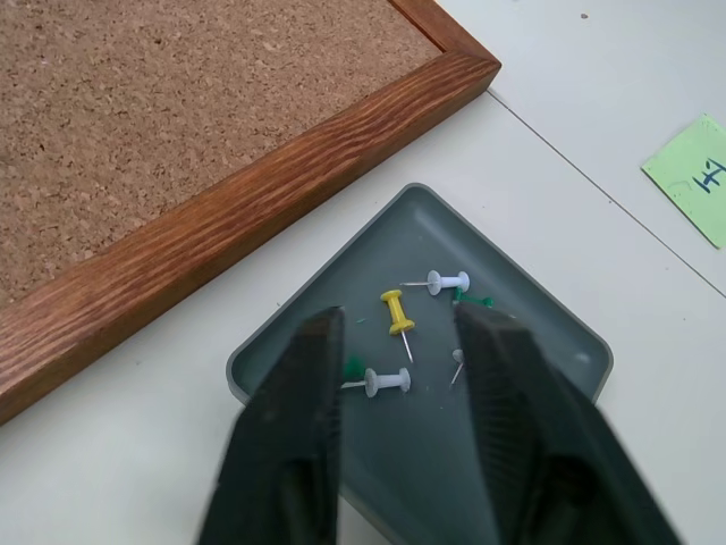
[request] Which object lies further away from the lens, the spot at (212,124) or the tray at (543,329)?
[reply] The tray at (543,329)
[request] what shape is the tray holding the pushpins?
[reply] a square with rounded corners
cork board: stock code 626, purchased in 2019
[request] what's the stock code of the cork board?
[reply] 626
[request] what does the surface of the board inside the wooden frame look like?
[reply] it's a speckled tan and brown cork texture.
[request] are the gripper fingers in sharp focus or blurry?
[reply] they're blurry
